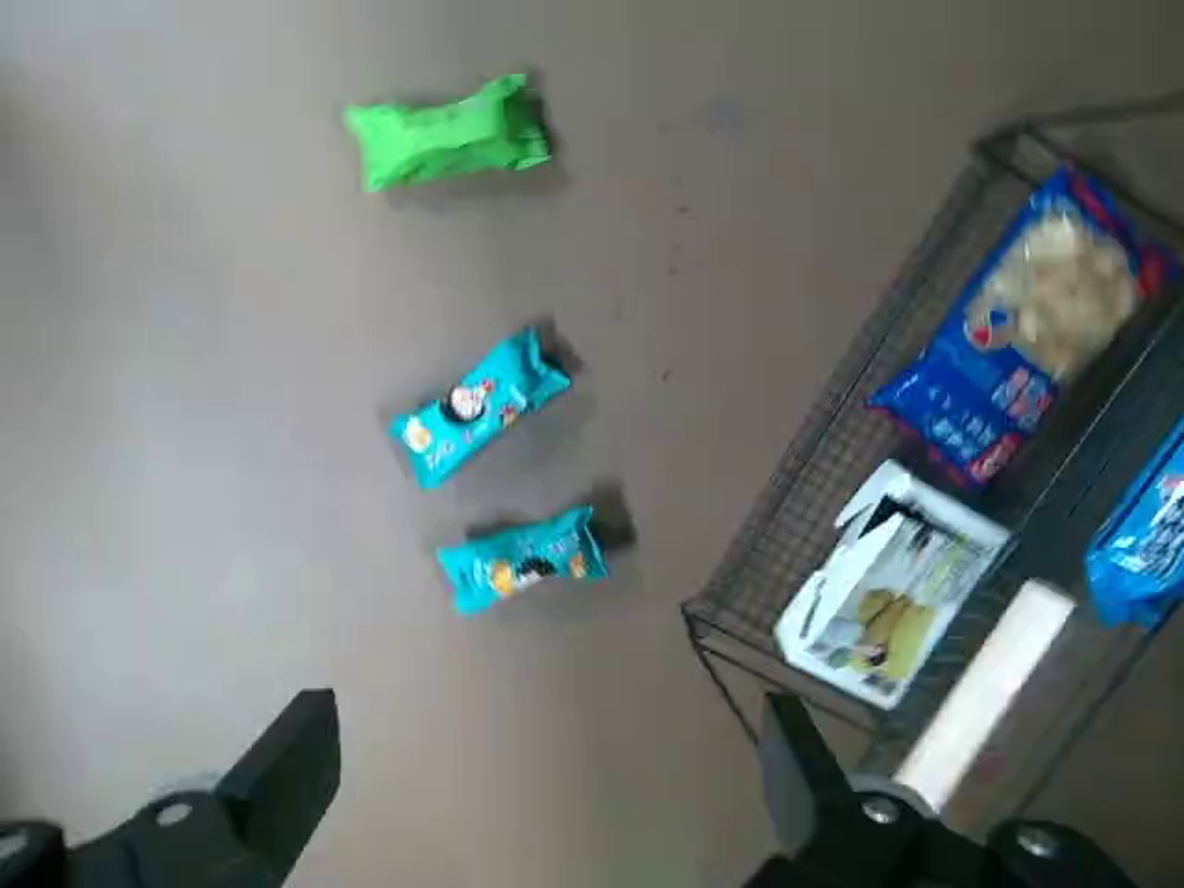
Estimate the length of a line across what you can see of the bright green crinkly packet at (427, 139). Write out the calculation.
Actual size ≈ 12.3 cm
Opposite edges: (362, 152), (540, 117)
Size in pixels = √((540 - 362)² + (152 - 117)²) = 181 px
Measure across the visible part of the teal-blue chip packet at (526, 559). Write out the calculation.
Actual size ≈ 11.0 cm
Opposite edges: (451, 580), (595, 541)
Size in pixels = √((595 - 451)² + (580 - 541)²) = 149 px
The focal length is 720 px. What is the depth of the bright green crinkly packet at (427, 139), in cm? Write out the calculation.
Distance from the camera = focal length · actual size / size in pixels = 720 · 12.3 / 181 = 48.9 cm
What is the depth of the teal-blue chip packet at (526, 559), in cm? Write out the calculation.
Distance from the camera = focal length · actual size / size in pixels = 720 · 11.0 / 149 = 53.2 cm
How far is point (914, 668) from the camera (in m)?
0.52
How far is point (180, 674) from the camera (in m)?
0.58
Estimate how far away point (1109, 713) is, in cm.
57.6
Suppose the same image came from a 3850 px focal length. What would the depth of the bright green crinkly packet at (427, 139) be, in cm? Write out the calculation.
Distance from the camera = focal length · actual size / size in pixels = 3850 · 12.3 / 181 = 261.6 cm
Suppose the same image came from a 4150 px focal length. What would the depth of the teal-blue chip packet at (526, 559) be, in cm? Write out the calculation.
Distance from the camera = focal length · actual size / size in pixels = 4150 · 11.0 / 149 = 306.4 cm
